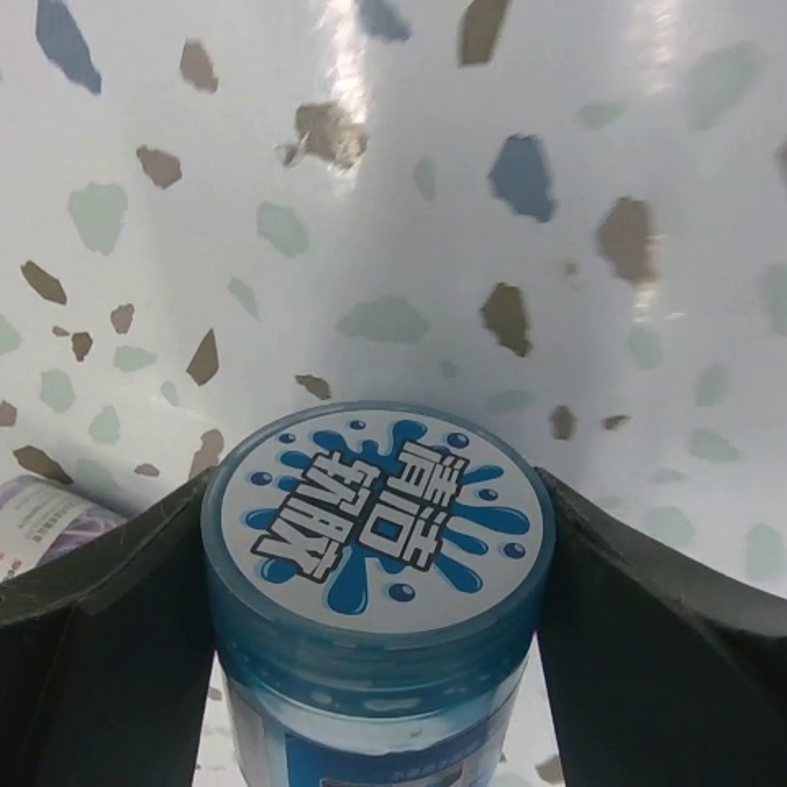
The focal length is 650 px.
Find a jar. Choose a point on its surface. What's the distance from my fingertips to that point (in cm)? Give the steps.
Where the fingertips would meet: at (377, 481), depth ≈ 14.9 cm
Jar: at (379, 536), depth ≈ 10.9 cm
Forward = object depth - fingertip depth = 10.9 - 14.9 = -4.0 cm
Right of the fingertips ≈ 0.1 cm
Down from the fingertips ≈ 0.5 cm
Straight-line distance = √(forward² + right² + down²) = √((-4.0)² + 0.1² + 0.5²) = 4.0 cm
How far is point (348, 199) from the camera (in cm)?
14.4
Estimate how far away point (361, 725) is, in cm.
10.0
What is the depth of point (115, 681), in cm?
7.8
